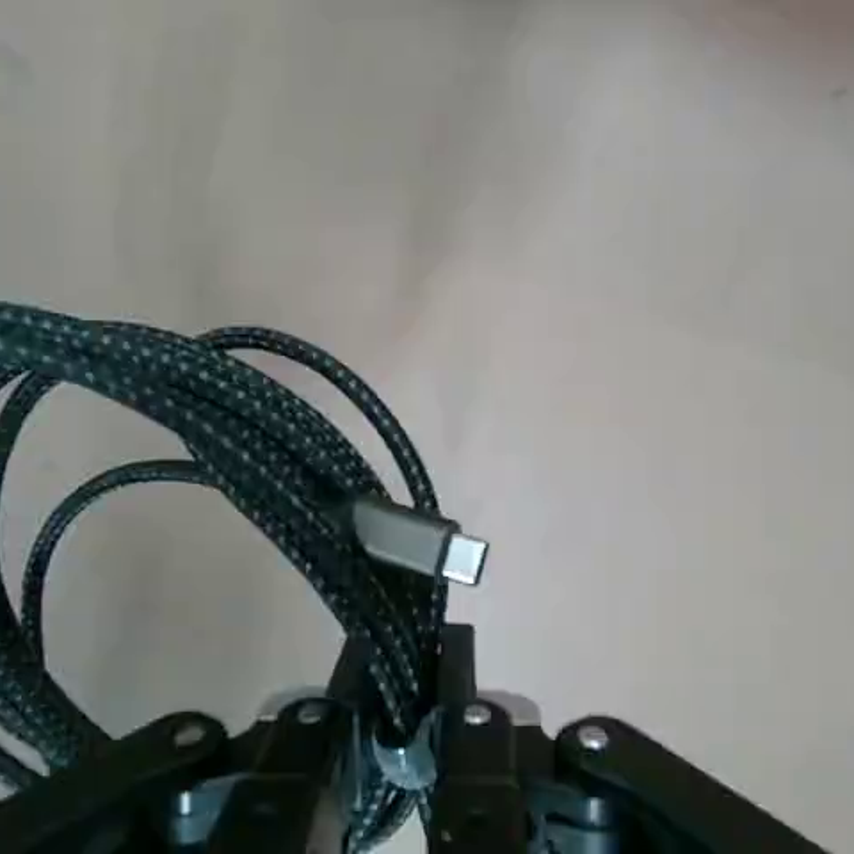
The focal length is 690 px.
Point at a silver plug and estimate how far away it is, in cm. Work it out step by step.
Position in the image: (418, 541)
Edge pixels: (350, 516), (481, 566)
Size in pixels = √((481 - 350)² + (566 - 516)²) = 140 px
Real size ≈ 2.5 cm
Distance from the camera = focal length · real size / size in pixels = 690 · 2.5 / 140 = 12.3 cm
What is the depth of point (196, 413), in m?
0.117
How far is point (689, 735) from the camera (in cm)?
40.6
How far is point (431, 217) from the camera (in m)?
0.335
